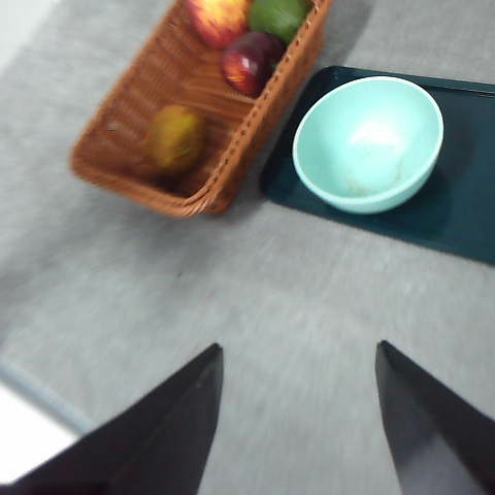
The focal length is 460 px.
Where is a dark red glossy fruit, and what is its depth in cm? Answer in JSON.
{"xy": [250, 61], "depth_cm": 44.7}
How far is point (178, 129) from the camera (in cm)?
44.9
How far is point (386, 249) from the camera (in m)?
0.389
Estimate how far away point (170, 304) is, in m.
0.434
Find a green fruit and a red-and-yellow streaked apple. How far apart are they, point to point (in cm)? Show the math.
Green fruit: at (281, 15), depth ≈ 46.3 cm
Red-and-yellow streaked apple: at (219, 15), depth ≈ 48.8 cm
Offset across the image ≈ 6.6 cm
Depth offset = 48.8 − 46.3 = 2.5 cm
Straight-line distance = √(offset across the image² + depth offset²) = √(6.6² + 2.5²) = 7.1 cm
